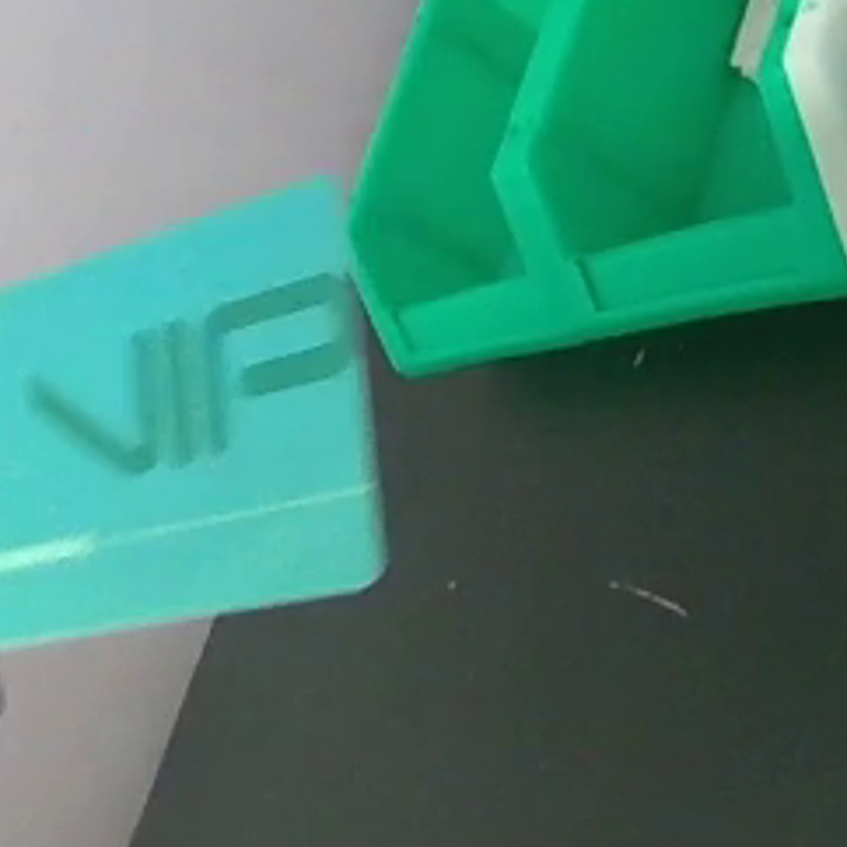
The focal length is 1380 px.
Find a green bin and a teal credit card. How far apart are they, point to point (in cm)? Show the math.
Green bin: at (582, 176), depth ≈ 47.6 cm
Teal credit card: at (141, 449), depth ≈ 19.0 cm
Difference across the image ≈ 17.2 cm
Depth difference = 47.6 - 19.0 = 28.6 cm
Straight-line distance = √(difference across the image² + depth difference²) = √(17.2² + 28.6²) = 33.4 cm
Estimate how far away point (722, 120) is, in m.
0.51
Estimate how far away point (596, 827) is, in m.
0.43
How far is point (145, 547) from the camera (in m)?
0.19
